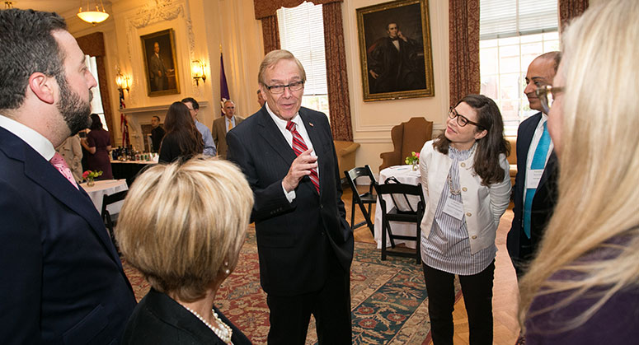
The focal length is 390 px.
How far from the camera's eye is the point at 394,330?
2.93 metres

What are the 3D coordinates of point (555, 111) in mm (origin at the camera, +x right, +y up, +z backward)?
(437, 113, -725)

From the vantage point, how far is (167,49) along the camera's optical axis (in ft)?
33.0

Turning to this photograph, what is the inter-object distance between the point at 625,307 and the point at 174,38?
1079 centimetres

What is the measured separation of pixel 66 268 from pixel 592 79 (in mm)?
1243

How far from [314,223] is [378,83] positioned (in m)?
6.31

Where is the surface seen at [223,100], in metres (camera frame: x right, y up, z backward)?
(-2.00, 1.50, -8.18)

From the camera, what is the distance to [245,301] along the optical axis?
363 cm

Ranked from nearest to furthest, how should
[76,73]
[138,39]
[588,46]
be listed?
[588,46]
[76,73]
[138,39]

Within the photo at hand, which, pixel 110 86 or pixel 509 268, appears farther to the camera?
pixel 110 86

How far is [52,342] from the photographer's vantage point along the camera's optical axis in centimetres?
103

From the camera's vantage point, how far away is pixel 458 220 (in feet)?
6.88

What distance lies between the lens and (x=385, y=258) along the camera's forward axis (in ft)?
14.2

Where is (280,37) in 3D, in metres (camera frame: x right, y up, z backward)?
(-0.89, 3.11, -9.01)

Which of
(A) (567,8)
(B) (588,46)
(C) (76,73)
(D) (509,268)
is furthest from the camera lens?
(A) (567,8)

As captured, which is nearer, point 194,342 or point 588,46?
point 588,46

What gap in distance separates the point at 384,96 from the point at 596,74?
24.1 ft

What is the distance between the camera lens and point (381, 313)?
321 centimetres

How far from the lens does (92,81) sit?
1305 millimetres

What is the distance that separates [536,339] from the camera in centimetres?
63

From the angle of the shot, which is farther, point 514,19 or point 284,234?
point 514,19

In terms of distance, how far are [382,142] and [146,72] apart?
22.5 feet

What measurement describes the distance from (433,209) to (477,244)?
290 mm
